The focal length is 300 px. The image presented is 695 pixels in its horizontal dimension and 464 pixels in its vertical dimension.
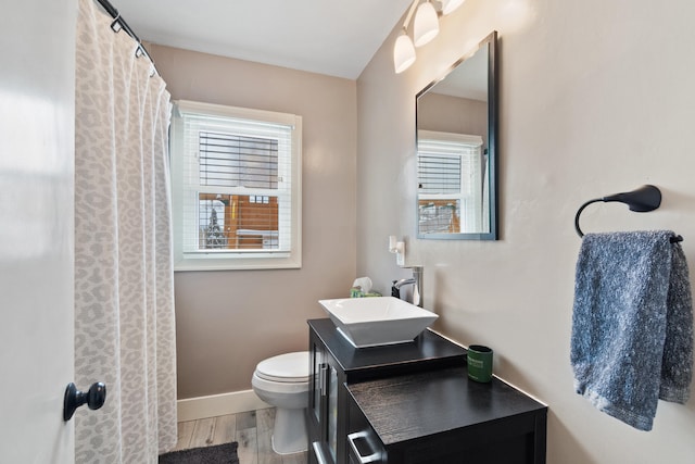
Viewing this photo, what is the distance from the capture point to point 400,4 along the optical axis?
65.5 inches

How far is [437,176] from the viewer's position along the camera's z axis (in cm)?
142

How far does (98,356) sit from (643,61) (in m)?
1.83

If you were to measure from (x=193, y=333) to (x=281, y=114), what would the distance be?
1.72 m

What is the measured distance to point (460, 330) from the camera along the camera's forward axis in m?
1.26

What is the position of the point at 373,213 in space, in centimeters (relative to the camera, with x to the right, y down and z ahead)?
(19, -13, 217)

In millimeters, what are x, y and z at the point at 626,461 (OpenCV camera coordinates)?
(654, 538, 701)

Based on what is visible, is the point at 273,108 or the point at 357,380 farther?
the point at 273,108

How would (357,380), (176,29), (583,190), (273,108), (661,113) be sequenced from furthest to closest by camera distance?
(273,108)
(176,29)
(357,380)
(583,190)
(661,113)

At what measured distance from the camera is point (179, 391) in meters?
2.09

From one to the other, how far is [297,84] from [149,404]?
2283 millimetres

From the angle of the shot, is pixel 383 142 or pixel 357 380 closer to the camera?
pixel 357 380

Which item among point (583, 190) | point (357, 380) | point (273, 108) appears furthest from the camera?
point (273, 108)

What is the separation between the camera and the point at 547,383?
89 centimetres

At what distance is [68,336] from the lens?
0.66m

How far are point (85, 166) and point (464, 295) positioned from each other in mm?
1520

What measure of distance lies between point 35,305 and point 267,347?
1916mm

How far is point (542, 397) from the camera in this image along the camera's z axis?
35.4 inches

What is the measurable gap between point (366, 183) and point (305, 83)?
941 mm

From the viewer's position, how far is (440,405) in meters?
0.88

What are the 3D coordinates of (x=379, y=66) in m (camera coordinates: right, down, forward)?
(0.22, -1.14, 2.05)

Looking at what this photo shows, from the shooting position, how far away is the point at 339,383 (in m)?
1.08

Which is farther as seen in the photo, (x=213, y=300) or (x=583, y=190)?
(x=213, y=300)
